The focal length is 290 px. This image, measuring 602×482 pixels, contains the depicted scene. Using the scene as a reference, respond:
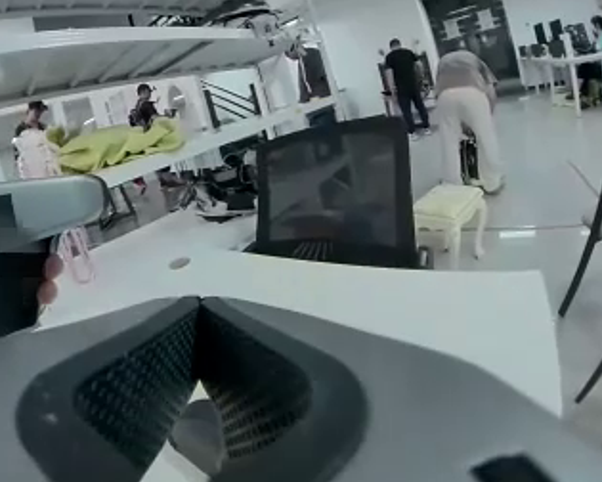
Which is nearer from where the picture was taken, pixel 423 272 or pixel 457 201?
pixel 423 272

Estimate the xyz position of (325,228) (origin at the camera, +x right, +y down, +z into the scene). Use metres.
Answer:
(0.073, -0.035, 0.887)

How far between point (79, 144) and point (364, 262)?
3.207ft

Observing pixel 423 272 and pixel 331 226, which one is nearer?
pixel 423 272

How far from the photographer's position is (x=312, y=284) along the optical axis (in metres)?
0.551

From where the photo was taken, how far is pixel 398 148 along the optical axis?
2.475 ft

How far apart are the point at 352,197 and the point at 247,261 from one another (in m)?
0.356

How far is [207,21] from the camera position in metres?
1.193

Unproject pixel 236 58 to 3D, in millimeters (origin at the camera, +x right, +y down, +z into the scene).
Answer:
(-344, -1113, 1517)

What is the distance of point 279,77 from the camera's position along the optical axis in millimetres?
2031

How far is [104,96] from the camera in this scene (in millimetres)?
4512

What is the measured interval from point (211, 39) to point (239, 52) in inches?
20.95

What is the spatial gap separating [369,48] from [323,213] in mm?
4988

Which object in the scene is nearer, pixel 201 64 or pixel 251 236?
pixel 251 236

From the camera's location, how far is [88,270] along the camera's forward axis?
25.08 inches

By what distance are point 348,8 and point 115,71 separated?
5.013 metres

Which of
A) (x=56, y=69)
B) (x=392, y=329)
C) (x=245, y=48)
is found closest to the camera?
(x=392, y=329)

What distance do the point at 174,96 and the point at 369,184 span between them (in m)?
4.208

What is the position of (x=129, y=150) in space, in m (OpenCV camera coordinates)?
(-0.521, -0.265, 0.748)

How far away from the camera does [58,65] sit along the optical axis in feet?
1.968

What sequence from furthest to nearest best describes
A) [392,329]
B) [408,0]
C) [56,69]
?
[408,0], [56,69], [392,329]

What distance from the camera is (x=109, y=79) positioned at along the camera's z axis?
3.436ft

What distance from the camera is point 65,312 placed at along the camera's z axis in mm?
541
